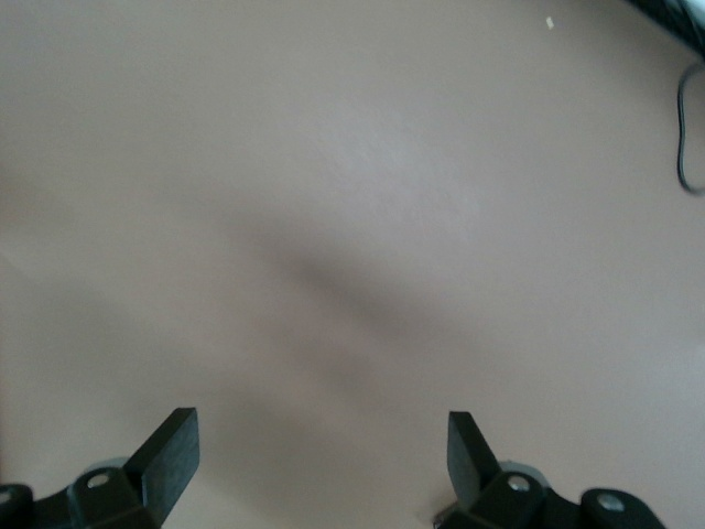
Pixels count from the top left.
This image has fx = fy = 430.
[INFO] viewer distance to the point at (651, 272): 18.3 inches
[INFO] viewer distance to the point at (589, 353): 19.0 inches
[INFO] viewer distance to the point at (635, 56): 17.2 inches
[INFO] viewer distance to the point at (399, 110): 17.9 inches
[INFO] viewer distance to the point at (280, 302): 19.2 inches
[INFO] viewer distance to the point at (143, 338): 19.8 inches
